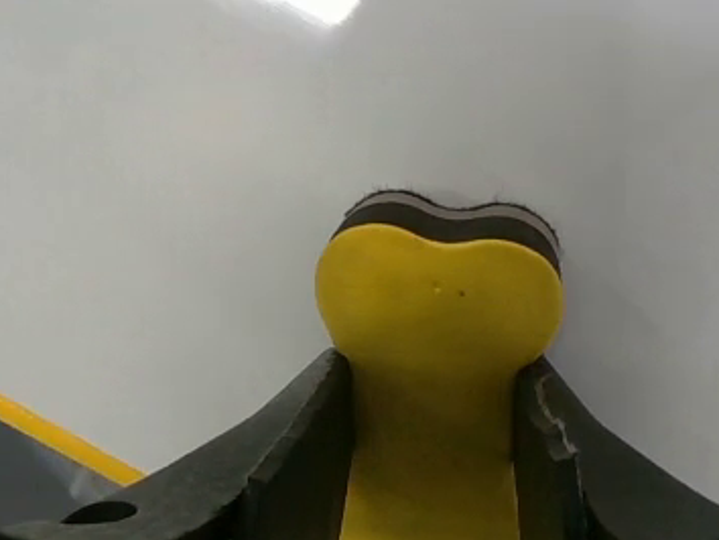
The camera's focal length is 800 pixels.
the surface at (43,354)-the eraser at (437,329) closer to camera ... The eraser at (437,329)
distance from camera to the surface at (55,147) ... 5.9 inches
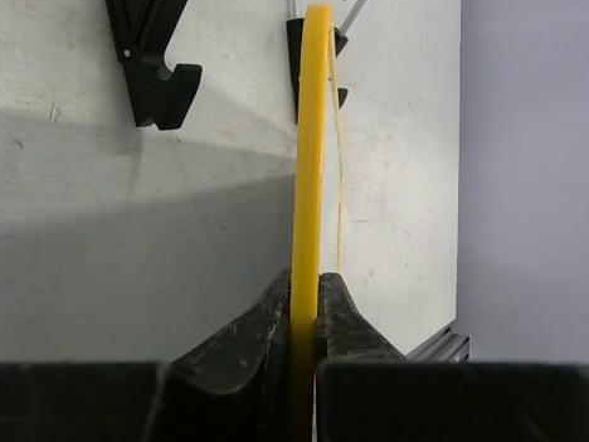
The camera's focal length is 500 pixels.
the whiteboard at (218,223)-the surface at (78,116) closer to camera ... The surface at (78,116)
distance from camera to the surface at (242,289) ... 11.9 inches
